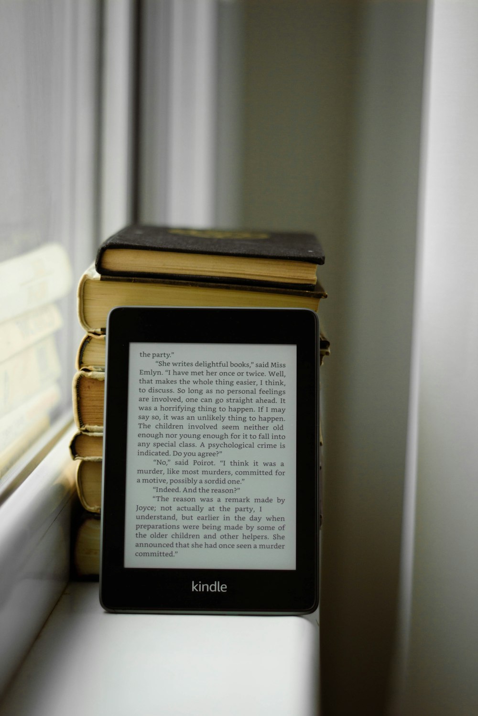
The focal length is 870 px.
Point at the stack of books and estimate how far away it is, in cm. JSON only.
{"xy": [173, 283], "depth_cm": 49.3}
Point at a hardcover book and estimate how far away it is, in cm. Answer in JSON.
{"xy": [179, 294], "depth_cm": 49.8}
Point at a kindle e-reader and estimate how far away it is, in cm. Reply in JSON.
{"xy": [211, 461], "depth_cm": 47.7}
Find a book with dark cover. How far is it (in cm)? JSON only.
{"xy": [211, 255], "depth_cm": 48.8}
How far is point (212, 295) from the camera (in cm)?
49.9
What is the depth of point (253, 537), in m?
0.471
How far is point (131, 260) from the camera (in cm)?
48.8
